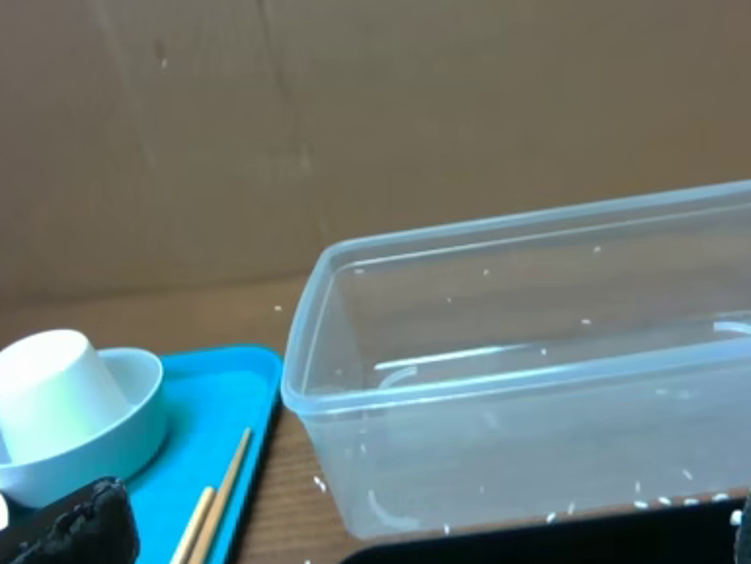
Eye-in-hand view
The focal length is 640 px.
1. Is the tool tip left of the small bowl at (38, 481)?
(A) No (B) Yes
A
2. Looking at the image, how far left or right of the fingertips is the white cup?
(A) right by 218 mm (B) left by 218 mm
B
